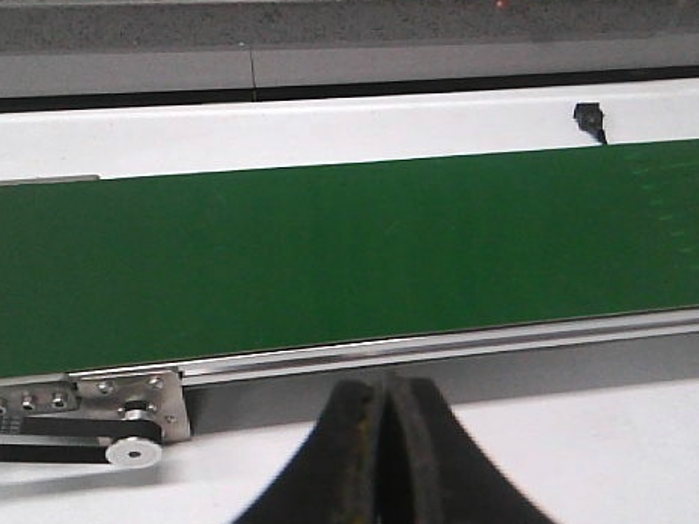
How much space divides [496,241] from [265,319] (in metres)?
0.147

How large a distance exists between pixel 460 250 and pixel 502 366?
0.274 ft

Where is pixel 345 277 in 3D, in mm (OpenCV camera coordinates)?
(-2, 9, 423)

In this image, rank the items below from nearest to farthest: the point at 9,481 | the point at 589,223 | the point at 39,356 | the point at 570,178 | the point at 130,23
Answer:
the point at 39,356
the point at 9,481
the point at 589,223
the point at 570,178
the point at 130,23

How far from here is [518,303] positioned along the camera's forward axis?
409mm

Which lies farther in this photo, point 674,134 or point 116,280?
point 674,134

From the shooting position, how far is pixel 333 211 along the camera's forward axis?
0.461 m

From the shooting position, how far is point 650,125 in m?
0.639

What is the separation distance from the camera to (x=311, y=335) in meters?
0.395

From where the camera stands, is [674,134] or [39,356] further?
[674,134]

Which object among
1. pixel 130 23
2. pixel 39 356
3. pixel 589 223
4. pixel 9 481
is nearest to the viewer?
pixel 39 356

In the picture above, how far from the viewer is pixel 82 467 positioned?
1.367 feet

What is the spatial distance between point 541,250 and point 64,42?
0.417m

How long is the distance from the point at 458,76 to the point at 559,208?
0.818 ft

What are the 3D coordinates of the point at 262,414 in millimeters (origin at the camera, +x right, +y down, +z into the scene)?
(-51, 90, 441)

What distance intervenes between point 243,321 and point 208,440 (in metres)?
0.079

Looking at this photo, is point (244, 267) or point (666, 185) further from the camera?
point (666, 185)

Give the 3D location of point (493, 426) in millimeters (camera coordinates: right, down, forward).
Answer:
(85, 97, 434)

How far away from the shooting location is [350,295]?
41.4 cm

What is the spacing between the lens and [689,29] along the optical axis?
0.644 metres

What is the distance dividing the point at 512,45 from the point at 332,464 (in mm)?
618

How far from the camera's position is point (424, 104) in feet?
2.159

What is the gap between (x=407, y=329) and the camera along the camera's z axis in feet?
1.303
